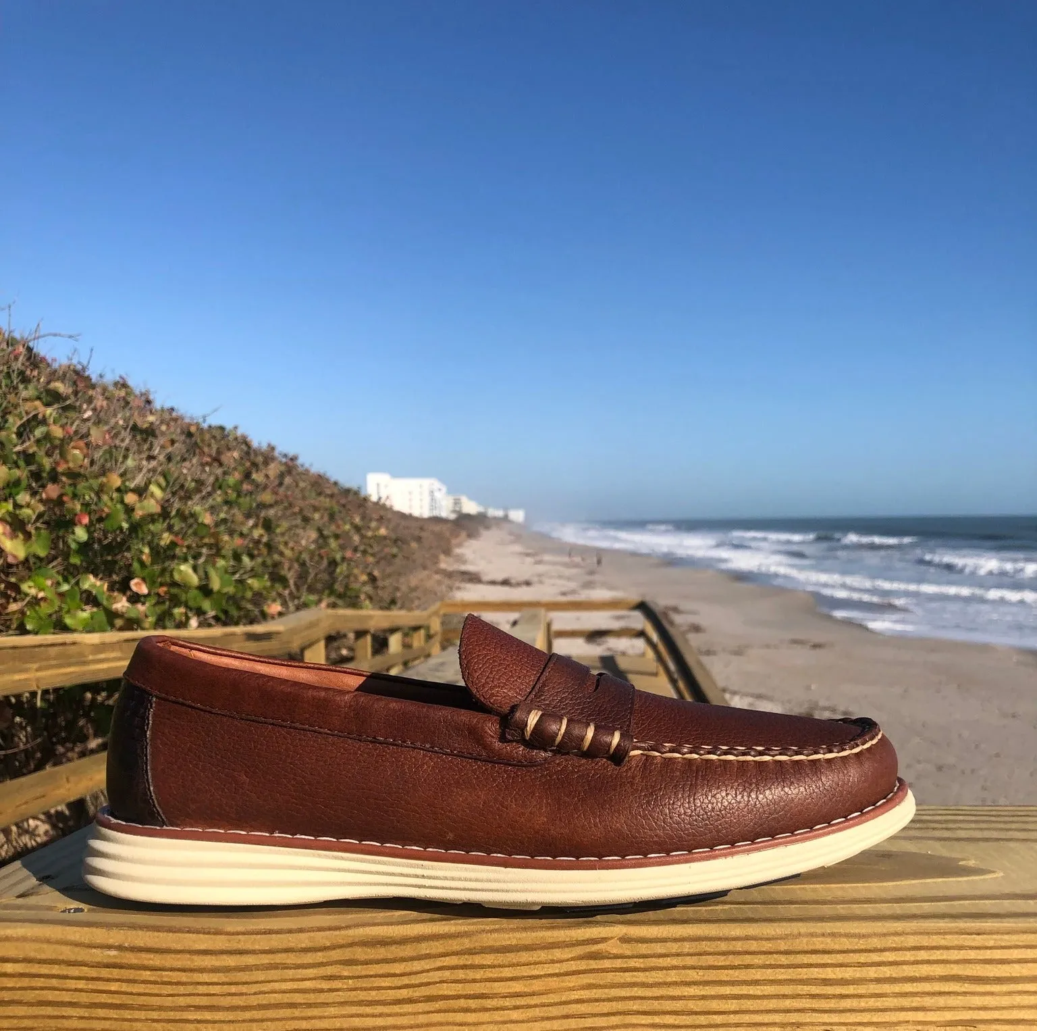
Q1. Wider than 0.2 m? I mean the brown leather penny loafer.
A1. No.

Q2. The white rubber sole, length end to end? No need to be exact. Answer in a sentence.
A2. The estimate for the length of the white rubber sole is 0.30 m.

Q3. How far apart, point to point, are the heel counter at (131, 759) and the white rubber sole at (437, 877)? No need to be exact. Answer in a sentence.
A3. The estimated distance from the white rubber sole at (437, 877) to the heel counter at (131, 759) is 0.12 m.

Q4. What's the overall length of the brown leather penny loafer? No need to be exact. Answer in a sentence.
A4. Along its longest axis, the brown leather penny loafer measures 0.29 m.

